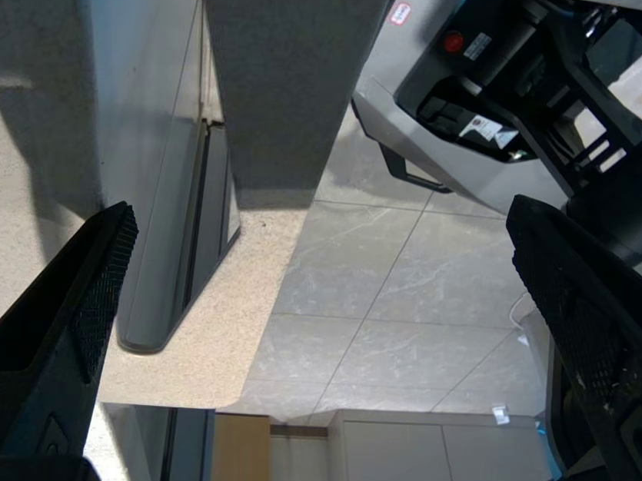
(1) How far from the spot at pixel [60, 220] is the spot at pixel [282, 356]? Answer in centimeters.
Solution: 205.3 cm
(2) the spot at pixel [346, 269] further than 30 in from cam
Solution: Yes
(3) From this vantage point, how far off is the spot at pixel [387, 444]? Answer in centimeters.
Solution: 250.2 cm
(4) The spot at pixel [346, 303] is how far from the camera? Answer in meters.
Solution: 1.773 m
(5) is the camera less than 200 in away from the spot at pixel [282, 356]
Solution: Yes
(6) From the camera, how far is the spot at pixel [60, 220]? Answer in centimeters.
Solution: 11.6 cm
